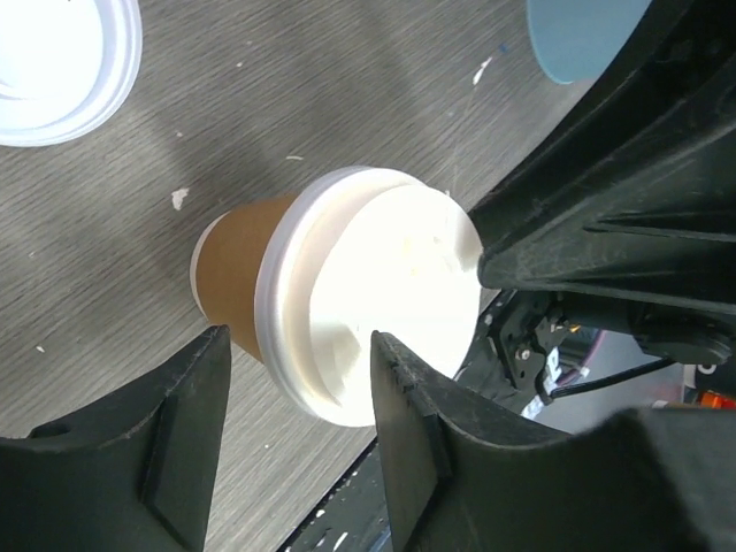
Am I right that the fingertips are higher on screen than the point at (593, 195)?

No.

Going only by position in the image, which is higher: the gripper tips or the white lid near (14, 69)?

The white lid near (14, 69) is higher in the image.

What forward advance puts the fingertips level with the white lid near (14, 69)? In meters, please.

For the fingertips to be even with the white lid near (14, 69), the arm must advance 0.082 m.

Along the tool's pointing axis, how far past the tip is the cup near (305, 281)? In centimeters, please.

Projected onto the approach axis, the distance from the fingertips to the cup near (305, 281) comes to 0.7 cm.

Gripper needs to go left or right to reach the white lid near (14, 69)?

To center on the white lid near (14, 69), the arm must translate left.

